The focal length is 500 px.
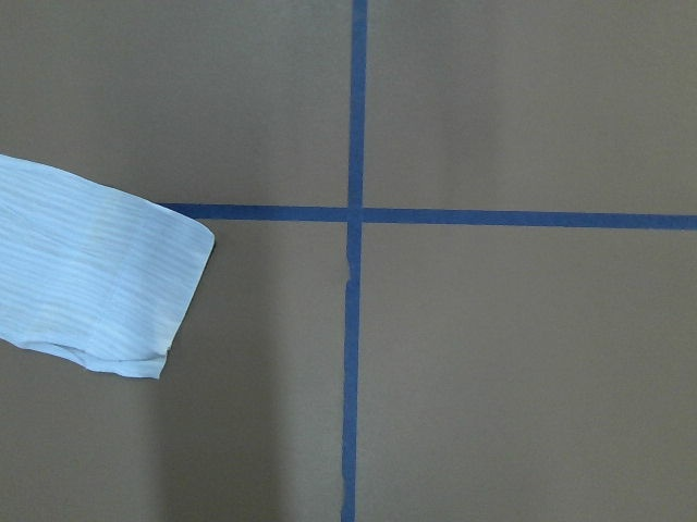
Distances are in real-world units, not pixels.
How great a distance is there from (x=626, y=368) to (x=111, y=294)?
0.35m

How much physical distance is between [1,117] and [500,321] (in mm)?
362

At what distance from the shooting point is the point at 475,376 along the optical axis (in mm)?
346

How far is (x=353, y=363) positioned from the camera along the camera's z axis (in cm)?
34.5

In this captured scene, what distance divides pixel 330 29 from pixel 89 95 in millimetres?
166

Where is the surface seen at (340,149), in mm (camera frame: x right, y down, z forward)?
(-6, -74, 338)

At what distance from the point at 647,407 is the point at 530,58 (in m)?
0.25

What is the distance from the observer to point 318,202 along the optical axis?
13.35 inches

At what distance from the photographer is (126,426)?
1.135 ft

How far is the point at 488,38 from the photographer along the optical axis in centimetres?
33.5

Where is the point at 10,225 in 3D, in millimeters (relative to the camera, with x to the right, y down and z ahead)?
(-227, -23, 336)

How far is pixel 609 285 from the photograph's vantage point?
34.4cm

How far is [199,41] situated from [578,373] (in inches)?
13.42

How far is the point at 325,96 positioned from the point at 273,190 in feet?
0.23

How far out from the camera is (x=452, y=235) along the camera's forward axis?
0.34 m

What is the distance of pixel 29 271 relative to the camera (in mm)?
338

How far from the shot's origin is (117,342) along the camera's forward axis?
33.8 cm

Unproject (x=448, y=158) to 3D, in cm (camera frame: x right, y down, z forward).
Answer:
(6.6, -6.8, 33.9)
